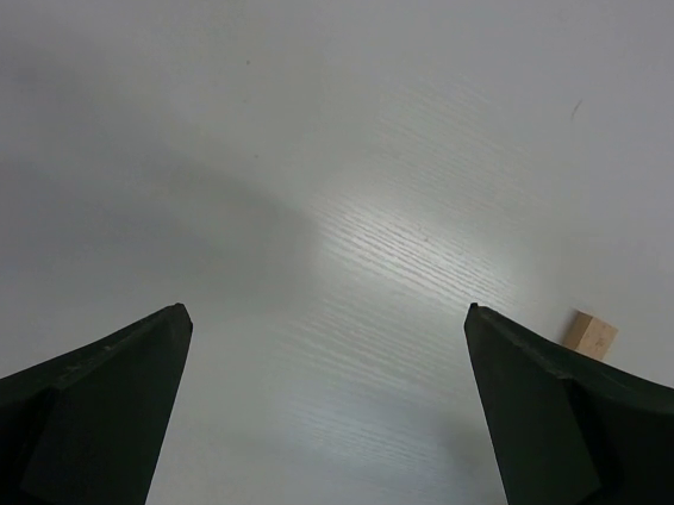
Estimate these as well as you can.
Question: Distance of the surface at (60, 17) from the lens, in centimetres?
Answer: 24.7 cm.

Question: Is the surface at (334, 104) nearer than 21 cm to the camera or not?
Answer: Nope.

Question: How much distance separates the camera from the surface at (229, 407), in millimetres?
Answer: 294 mm.

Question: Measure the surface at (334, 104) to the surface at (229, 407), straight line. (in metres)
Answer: 0.198 m.

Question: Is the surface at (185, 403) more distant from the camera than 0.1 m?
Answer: Yep.

